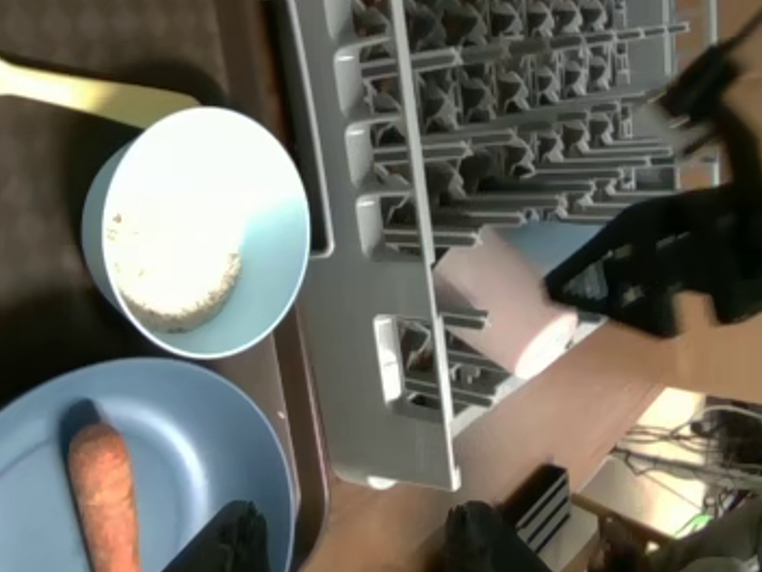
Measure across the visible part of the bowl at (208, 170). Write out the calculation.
Actual size ≈ 11.4 cm
Edges: (123, 311), (284, 150)
Apparent size = √((284 - 123)² + (311 - 150)²) = 228 px
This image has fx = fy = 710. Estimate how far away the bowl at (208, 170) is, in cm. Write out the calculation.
Distance = focal length · actual size / apparent size = 710 · 11.4 / 228 = 35.5 cm
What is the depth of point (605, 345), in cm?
79.2
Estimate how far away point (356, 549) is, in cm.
50.8
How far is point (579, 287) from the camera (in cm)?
37.6
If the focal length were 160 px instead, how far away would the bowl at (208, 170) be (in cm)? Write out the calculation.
Distance = focal length · actual size / apparent size = 160 · 11.4 / 228 = 8.0 cm
